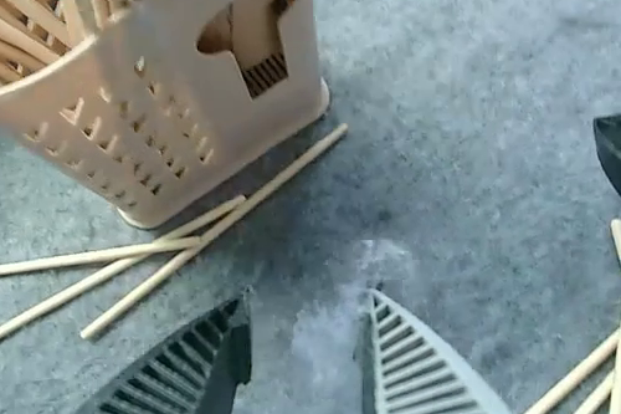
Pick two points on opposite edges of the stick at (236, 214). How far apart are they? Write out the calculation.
Real size: about 18.9 cm
Endpoints: (83, 337), (347, 126)
Apparent size = sqrt((347 - 83)^2 + (337 - 126)^2) = 338 px
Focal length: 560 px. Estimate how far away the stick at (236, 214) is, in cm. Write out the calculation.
Depth = focal length * real size / apparent size = 560 * 18.9 / 338 = 31.3 cm
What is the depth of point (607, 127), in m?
0.253
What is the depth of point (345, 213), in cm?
30.7
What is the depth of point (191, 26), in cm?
20.6
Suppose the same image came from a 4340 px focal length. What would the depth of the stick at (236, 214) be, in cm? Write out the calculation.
Depth = focal length * real size / apparent size = 4340 * 18.9 / 338 = 242.7 cm
